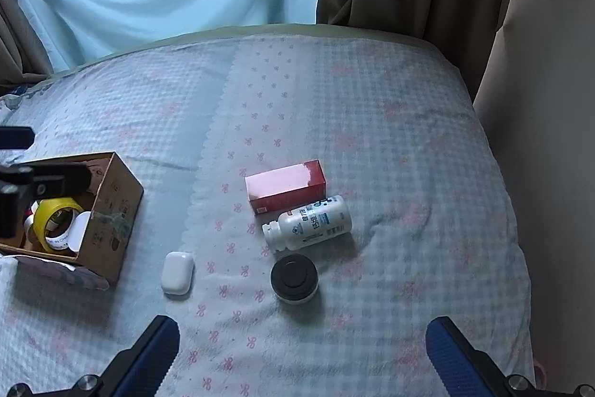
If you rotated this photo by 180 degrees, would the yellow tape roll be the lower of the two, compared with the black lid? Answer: yes
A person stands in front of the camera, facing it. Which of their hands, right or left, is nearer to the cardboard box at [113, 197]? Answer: right
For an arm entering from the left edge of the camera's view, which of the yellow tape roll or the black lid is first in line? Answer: the yellow tape roll
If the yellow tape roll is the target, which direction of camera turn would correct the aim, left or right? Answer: left
